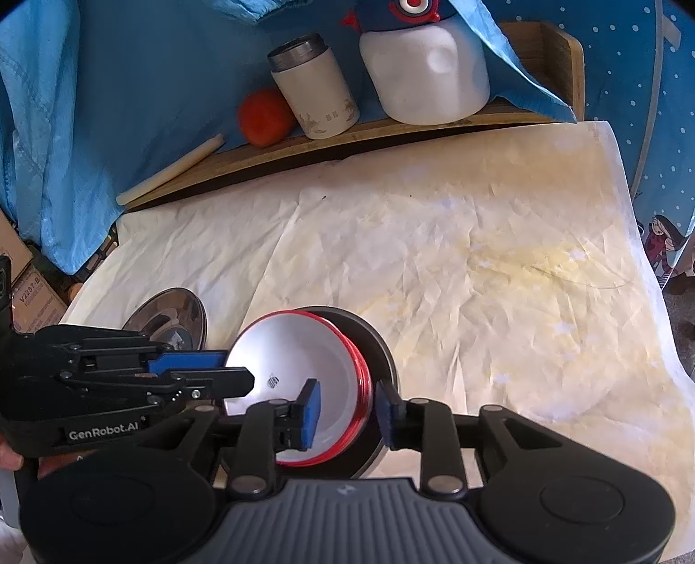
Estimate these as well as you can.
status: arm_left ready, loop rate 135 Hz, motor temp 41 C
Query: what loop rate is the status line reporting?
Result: 135 Hz
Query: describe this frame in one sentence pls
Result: A black gripper is at a white red-rimmed dish sitting in a dark round one on a cream-covered surface, with a wooden shelf and blue fabric behind and another gripper at the left.
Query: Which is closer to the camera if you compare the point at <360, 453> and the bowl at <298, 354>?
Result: the point at <360, 453>
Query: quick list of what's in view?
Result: grippers, white and dark dishes, tumbler, red ball, white container, wooden shelf, blue fabric
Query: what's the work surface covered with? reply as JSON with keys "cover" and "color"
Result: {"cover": "creased paper-like sheet", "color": "cream"}
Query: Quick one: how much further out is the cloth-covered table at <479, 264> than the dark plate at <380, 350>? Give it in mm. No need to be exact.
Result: 82 mm
